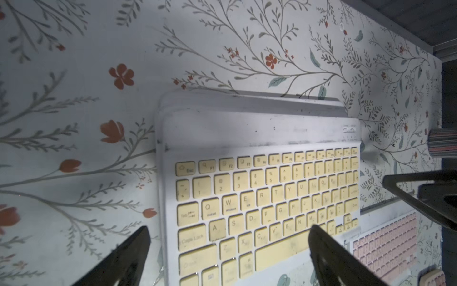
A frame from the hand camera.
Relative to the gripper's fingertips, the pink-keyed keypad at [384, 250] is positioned 28.5 cm right, 20.7 cm down and 11.4 cm forward.
